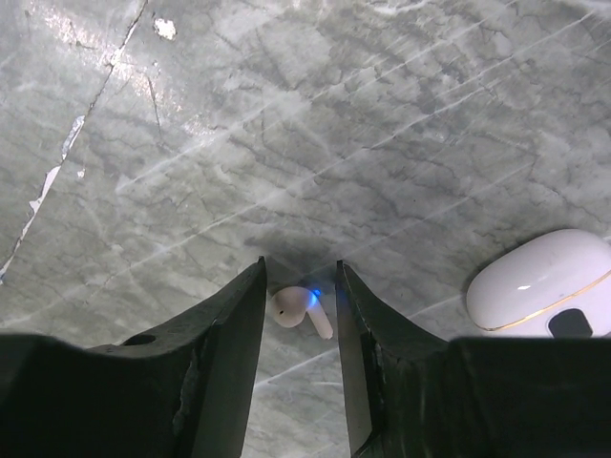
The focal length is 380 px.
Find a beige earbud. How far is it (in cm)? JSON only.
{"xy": [291, 301], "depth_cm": 14.8}
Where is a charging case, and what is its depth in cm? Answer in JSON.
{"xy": [548, 288], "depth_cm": 12.7}
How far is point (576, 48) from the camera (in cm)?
11.7
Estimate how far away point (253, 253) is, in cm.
14.9
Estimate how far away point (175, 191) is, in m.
0.139
